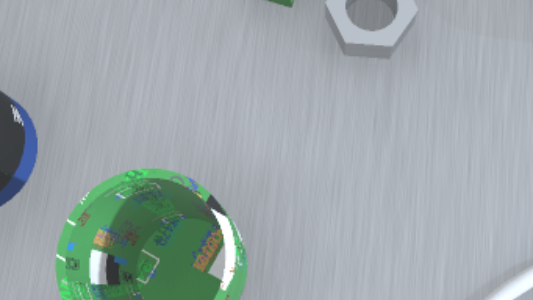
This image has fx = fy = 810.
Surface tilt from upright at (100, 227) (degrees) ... 1
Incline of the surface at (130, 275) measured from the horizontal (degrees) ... 82
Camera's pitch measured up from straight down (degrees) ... 12
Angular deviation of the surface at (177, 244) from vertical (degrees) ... 90
